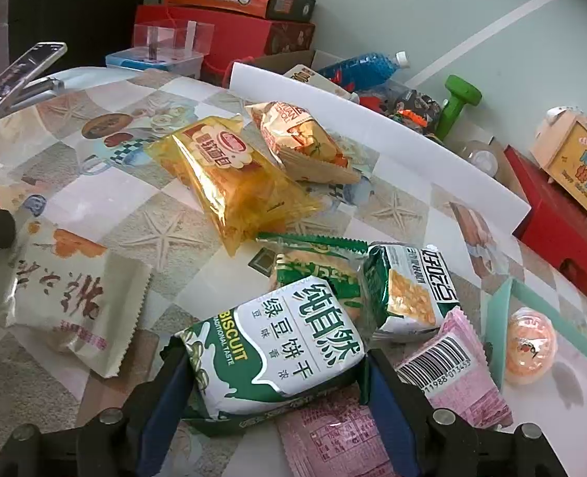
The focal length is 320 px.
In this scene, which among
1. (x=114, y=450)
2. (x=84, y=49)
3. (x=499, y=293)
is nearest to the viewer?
(x=114, y=450)

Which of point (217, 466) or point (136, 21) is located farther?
point (136, 21)

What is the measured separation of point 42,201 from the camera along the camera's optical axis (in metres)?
0.169

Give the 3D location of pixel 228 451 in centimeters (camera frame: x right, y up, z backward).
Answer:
(-2.6, -8.6, -10.7)

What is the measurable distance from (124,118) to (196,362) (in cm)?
25.8

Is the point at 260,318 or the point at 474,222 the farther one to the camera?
the point at 474,222

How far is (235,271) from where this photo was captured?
175 millimetres

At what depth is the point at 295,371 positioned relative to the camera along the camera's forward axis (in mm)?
99

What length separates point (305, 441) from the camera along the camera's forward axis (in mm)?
102

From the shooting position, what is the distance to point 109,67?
41.7 centimetres

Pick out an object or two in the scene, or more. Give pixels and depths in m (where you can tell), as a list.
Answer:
- pink packet (343, 448): 0.094 m
- orange jelly cup (531, 347): 0.157 m
- green dumbbell (458, 102): 0.502 m
- white board (378, 130): 0.343 m
- clear box (172, 39)
- orange snack bag (305, 136): 0.225 m

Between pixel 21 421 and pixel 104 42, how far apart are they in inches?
25.23

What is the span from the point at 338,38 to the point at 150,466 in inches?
27.98

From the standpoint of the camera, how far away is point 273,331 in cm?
11.0

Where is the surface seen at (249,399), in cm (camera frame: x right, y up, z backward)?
(-1.4, -5.1, -9.3)

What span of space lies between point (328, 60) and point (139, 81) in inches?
16.60

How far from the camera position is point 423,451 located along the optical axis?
60 millimetres

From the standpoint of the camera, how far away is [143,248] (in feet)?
0.550
